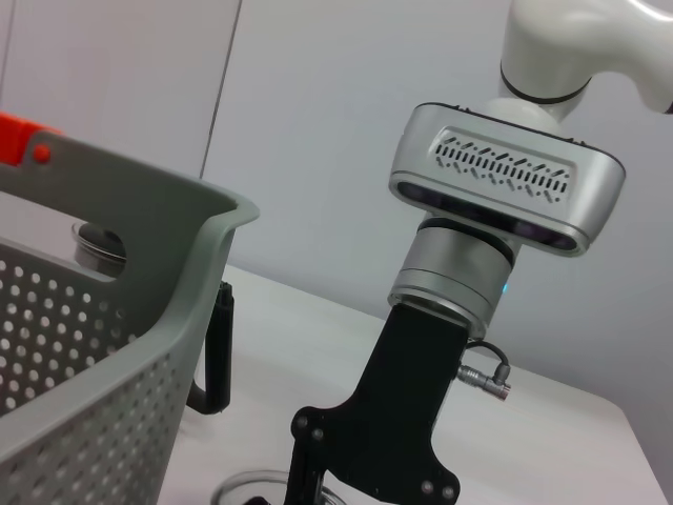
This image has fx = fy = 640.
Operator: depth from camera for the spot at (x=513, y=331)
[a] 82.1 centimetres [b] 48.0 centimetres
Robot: a
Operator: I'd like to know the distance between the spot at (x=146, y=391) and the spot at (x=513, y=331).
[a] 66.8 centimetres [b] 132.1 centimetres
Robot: a
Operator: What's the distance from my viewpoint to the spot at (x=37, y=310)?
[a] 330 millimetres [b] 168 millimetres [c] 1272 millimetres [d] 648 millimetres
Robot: a
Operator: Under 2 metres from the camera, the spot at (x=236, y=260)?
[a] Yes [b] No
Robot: a
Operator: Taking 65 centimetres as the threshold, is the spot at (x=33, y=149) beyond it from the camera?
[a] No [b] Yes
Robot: a
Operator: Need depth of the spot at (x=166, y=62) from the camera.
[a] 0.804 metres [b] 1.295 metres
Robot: a
